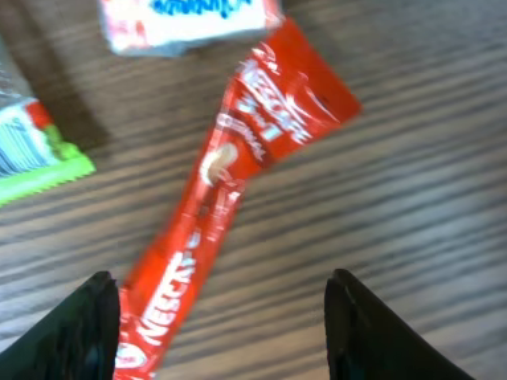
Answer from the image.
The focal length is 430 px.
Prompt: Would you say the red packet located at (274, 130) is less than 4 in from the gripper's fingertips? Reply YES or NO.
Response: YES

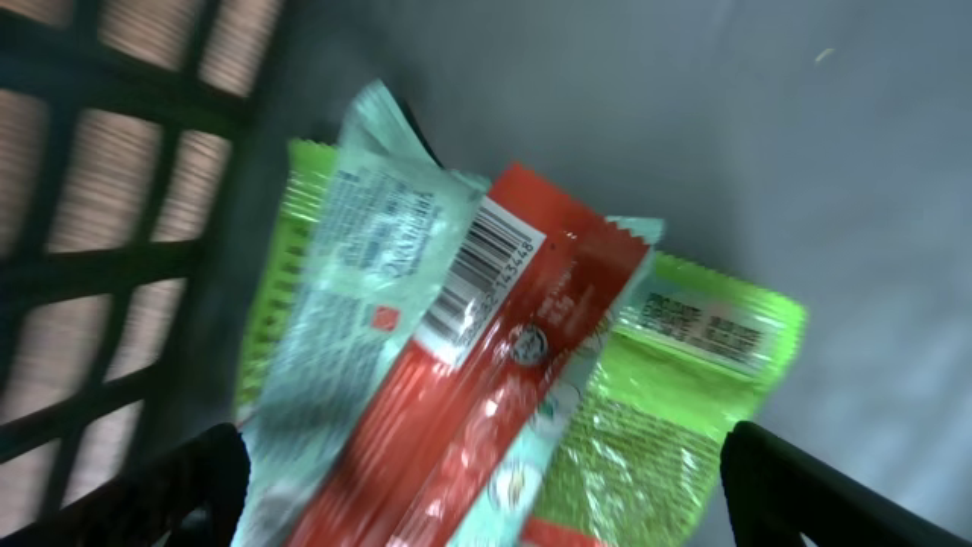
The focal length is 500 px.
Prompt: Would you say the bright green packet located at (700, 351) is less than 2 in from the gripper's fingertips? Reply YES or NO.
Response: NO

